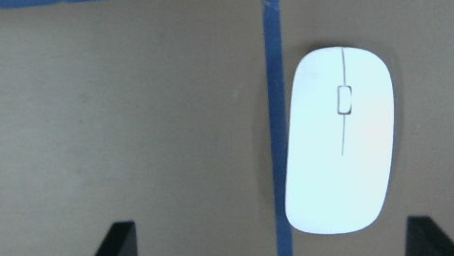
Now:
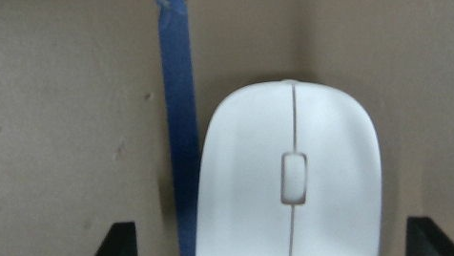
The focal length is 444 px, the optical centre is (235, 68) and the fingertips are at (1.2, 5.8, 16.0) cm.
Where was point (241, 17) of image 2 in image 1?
[311, 11]
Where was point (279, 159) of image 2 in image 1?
[336, 89]
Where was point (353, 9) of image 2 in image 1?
[375, 4]
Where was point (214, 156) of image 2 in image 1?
[297, 89]
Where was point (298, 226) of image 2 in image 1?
[347, 126]
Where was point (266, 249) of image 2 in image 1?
[329, 141]
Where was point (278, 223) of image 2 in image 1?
[335, 125]
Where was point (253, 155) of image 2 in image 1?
[320, 87]
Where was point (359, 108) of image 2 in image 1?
[380, 61]
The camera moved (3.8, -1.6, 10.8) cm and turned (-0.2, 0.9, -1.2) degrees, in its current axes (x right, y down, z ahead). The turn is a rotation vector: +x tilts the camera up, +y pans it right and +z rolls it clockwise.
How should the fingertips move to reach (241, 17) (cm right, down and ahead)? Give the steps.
Same point in image 1: (311, 11)
Lens distortion: small
With the camera's turn undone = (311, 11) rotated by (0.2, -0.9, 1.2) degrees = (305, 11)
Shift in x = 305 − 241 = 64 px
Pixels from centre = 305 − 235 = 70 px
Depth = (focal length × move right − pixels from centre × move ahead) ÷ shift = (444 × 3.8 − 70 × 10.8) ÷ 64 = (1687.2 − 756) ÷ 64 = 931.2 ÷ 64 = 14.6 cm
Right of the camera = (x − centre x) × depth ÷ focal length = (241 − 235) × 14.6 ÷ 444 = 0.2 cm
Down from the camera = (y − centre y) × depth ÷ focal length = (17 − 68) × 14.6 ÷ 444 = -1.7 cm
From the fingertips = (right, down, depth) − fingertips = (0.2, -1.7, 14.6) − (1.2, 5.8, 16.0) = (-1.0, -7.5, -1.4) cm
Between the fingers? no
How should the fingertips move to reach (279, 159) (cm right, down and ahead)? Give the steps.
Same point in image 1: (336, 89)
Lens distortion: small
With the camera's turn undone = (336, 89) rotated by (0.2, -0.9, 1.2) degrees = (328, 89)
Shift in y = 89 − 159 = -70 px
Pixels from centre = 89 − 68 = 21 px
Depth = (focal length × move down − pixels from centre × move ahead) ÷ shift = (444 × (-1.6) − 21 × 10.8) ÷ (-70) = (-710.4 − 226.8) ÷ (-70) = -937.2 ÷ (-70) = 13.4 cm
Right of the camera = (x − centre x) × depth ÷ focal length = (279 − 235) × 13.4 ÷ 444 = 1.3 cm
Down from the camera = (y − centre y) × depth ÷ focal length = (159 − 68) × 13.4 ÷ 444 = 2.7 cm
From the fingertips = (right, down, depth) − fingertips = (1.3, 2.7, 13.4) − (1.2, 5.8, 16.0) = (0.1, -3.1, -2.6) cm
Between the fingers? no
